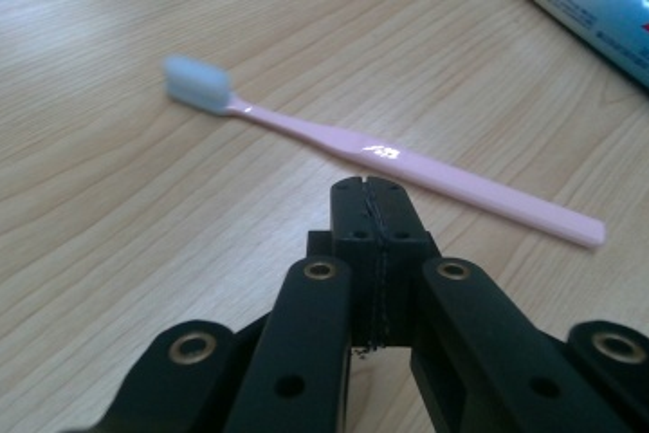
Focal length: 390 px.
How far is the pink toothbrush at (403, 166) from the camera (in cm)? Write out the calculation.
True span: about 18.9 cm
Edges: (164, 71), (600, 244)
Span in the image = sqrt((600 - 164)^2 + (244 - 71)^2) = 469 px
Depth = focal length * true span / span in the image = 390 * 18.9 / 469 = 15.7 cm
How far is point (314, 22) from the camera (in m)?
0.197
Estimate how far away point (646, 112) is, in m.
0.204
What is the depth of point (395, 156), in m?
0.162
